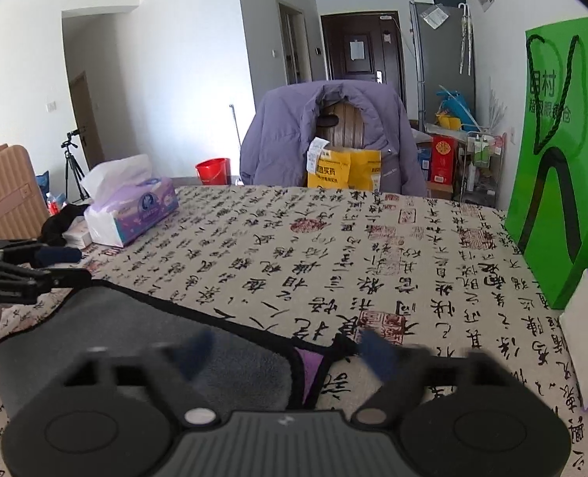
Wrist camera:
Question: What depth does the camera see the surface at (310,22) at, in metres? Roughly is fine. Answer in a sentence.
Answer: From the lens, the surface at (310,22) is about 3.37 metres away.

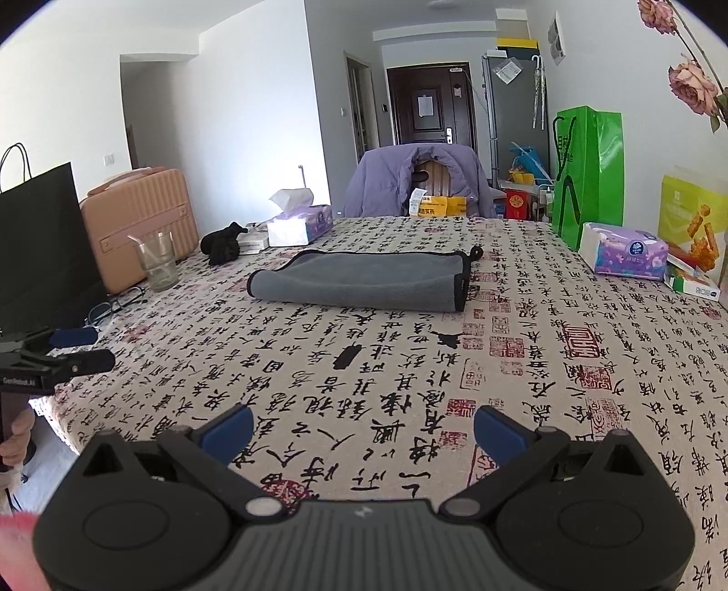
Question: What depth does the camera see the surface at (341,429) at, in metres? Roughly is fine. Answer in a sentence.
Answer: From the lens, the surface at (341,429) is about 0.24 metres away.

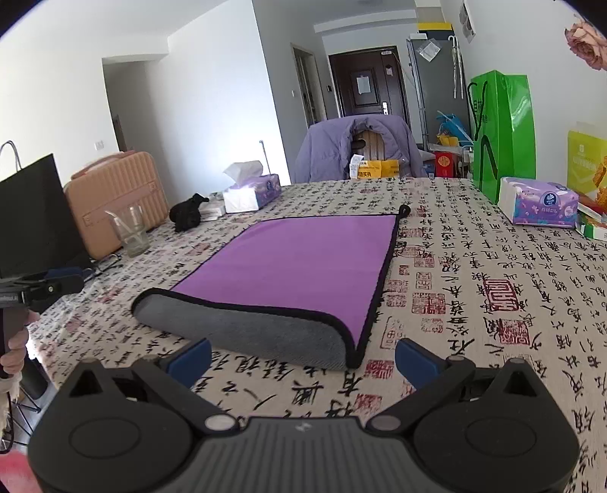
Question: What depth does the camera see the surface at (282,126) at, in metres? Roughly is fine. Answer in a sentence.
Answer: From the lens, the surface at (282,126) is about 2.74 metres away.

